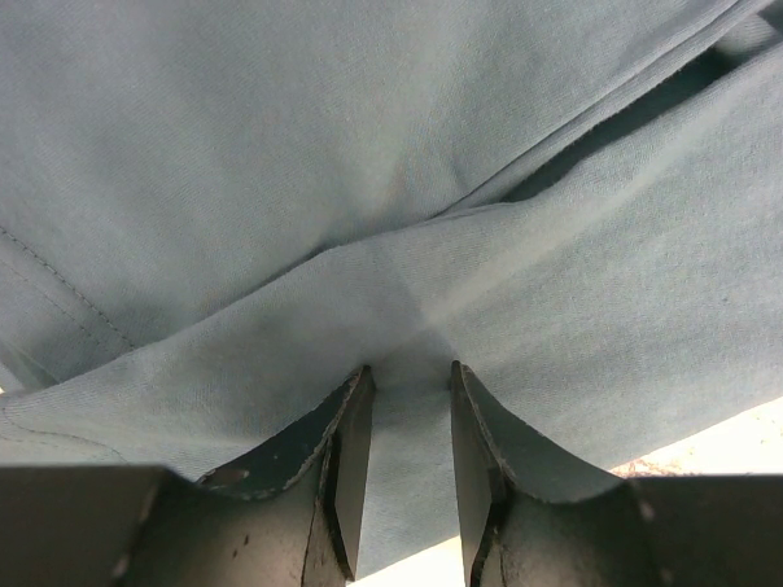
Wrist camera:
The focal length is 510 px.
Query: does the gripper's pointing line pass within 1 inch of the cloth at (258, 200)
Yes or no?
Result: no
Query: How far is it, along the gripper's heading, from the fingertips to the cloth at (258, 200)? Report lengths in inches.
Result: 0.9 inches
